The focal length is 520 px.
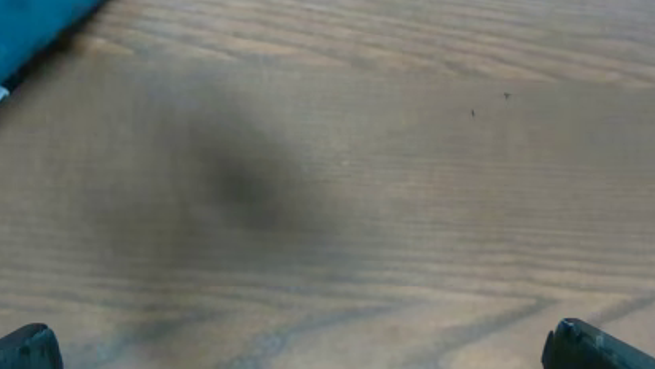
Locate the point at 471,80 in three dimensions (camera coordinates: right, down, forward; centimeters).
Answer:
(11.4, -8.4, 41.6)

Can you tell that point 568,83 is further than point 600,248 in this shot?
Yes

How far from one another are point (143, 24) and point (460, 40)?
253 millimetres

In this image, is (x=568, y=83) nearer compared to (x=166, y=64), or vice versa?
(x=166, y=64)

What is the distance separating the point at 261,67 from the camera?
378mm

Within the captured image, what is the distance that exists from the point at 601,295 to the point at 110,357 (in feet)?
1.04

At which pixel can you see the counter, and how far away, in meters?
(428, 38), 0.425 meters

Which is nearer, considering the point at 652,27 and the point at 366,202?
the point at 366,202

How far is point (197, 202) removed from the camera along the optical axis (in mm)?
327

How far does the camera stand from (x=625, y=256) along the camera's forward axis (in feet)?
1.25

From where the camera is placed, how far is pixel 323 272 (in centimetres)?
32.7

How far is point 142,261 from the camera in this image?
0.30 meters

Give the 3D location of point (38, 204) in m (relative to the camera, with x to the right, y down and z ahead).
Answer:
(-0.175, 0.012, 0.304)

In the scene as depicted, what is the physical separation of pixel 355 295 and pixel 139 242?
136 millimetres

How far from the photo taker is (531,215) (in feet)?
1.24

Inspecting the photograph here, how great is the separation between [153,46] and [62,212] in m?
0.14

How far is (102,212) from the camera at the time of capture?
311 millimetres

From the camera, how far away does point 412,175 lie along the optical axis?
36.9 cm
